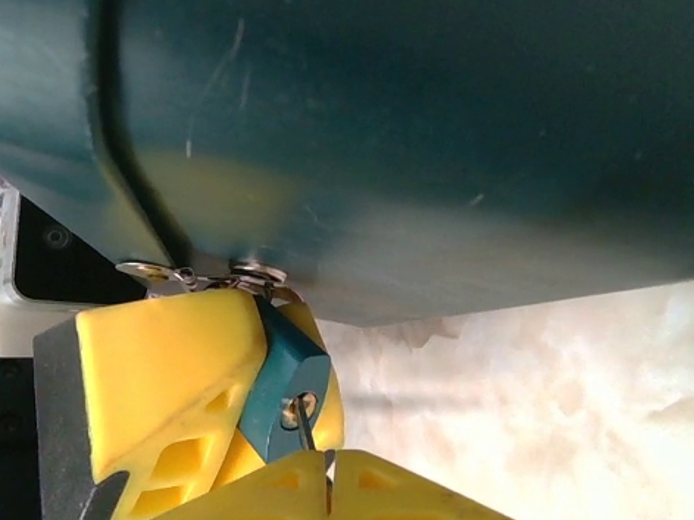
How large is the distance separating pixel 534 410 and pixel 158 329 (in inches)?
4.86

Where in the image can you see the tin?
[446, 81]

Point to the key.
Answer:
(308, 428)

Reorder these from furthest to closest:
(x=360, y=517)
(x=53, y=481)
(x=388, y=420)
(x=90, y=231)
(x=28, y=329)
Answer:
(x=388, y=420), (x=28, y=329), (x=53, y=481), (x=90, y=231), (x=360, y=517)

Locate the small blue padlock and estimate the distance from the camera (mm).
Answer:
(283,372), 104 mm

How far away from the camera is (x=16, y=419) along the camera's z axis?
0.465ft

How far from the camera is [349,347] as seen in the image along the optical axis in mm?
304

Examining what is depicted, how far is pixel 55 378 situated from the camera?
12.2 cm

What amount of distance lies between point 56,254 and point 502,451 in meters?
0.16

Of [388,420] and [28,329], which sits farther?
[388,420]

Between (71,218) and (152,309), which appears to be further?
(152,309)

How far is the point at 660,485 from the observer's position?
14.2 cm

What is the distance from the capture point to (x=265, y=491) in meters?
0.08

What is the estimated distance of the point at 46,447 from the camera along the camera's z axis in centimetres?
12.2

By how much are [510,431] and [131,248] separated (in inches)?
5.59

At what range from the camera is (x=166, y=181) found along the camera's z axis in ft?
0.22

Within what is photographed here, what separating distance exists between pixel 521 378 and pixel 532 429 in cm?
1.6

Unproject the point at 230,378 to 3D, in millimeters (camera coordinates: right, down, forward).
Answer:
(-21, 21, 103)

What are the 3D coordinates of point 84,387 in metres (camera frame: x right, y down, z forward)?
(-0.050, 0.024, 0.107)

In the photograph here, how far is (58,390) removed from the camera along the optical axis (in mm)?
120
